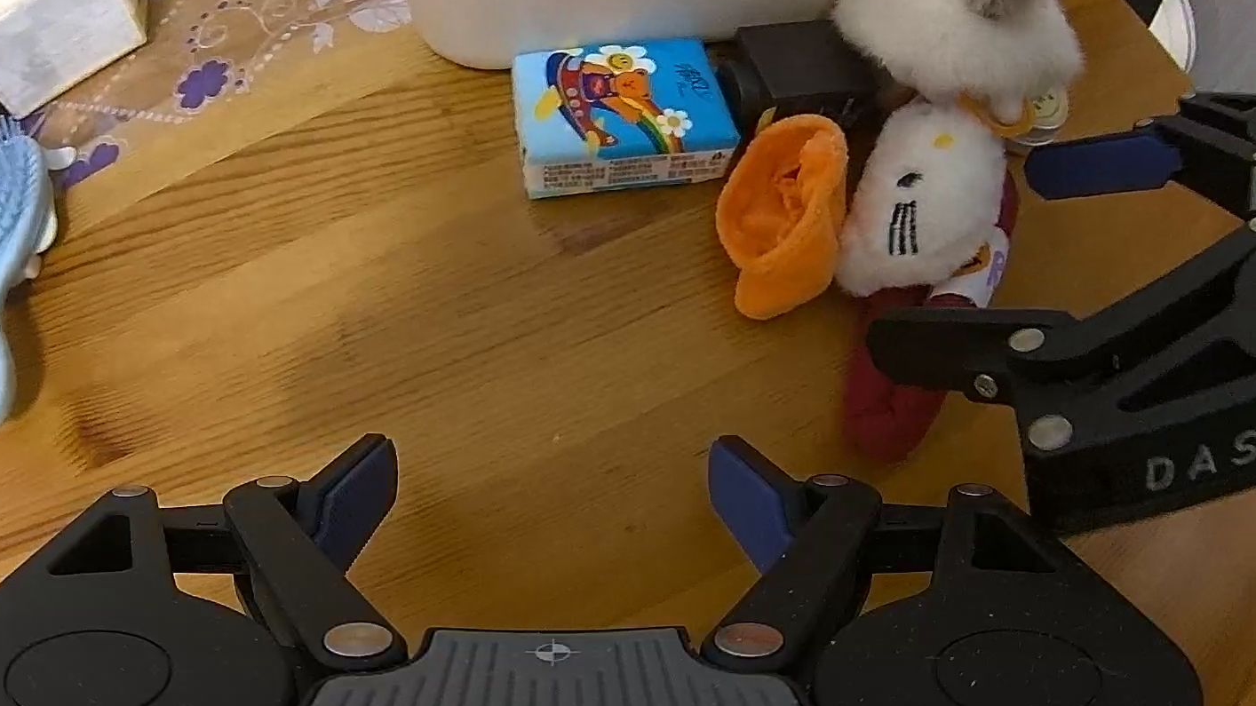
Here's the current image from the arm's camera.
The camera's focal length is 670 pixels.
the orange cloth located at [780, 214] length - 54 mm.
